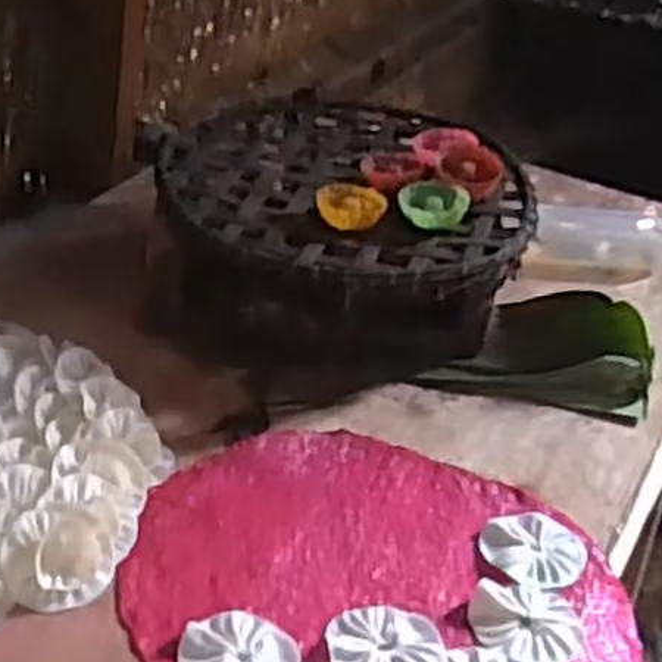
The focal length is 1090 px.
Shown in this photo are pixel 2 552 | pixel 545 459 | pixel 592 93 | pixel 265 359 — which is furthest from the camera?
pixel 592 93

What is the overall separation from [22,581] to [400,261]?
41.3 centimetres

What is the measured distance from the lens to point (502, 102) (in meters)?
2.322

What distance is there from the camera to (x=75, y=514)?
0.750 metres

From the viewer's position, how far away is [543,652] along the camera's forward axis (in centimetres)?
73.7

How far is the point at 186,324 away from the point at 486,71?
146.8 cm

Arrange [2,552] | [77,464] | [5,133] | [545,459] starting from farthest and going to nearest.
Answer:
1. [5,133]
2. [545,459]
3. [77,464]
4. [2,552]

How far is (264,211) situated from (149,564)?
36.8cm

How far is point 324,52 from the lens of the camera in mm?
2080

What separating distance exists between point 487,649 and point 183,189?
496 millimetres

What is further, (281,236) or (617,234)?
(617,234)

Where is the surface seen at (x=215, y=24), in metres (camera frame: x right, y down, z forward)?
(-0.174, -0.461, 1.639)

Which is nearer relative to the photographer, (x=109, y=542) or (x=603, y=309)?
(x=109, y=542)

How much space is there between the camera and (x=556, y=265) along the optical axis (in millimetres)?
1204

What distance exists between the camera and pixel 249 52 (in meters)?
1.761

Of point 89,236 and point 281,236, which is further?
point 89,236

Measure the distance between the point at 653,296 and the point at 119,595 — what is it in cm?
70.2

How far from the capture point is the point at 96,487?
0.781 meters

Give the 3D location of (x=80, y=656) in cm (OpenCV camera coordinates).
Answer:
(-15.8, 20.5, 68.5)

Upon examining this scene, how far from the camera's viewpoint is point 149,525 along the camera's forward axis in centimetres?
79.3

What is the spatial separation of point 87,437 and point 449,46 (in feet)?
5.485

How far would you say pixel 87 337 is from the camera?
1.028 meters

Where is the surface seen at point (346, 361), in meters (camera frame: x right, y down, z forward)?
(0.014, 0.028, 1.021)
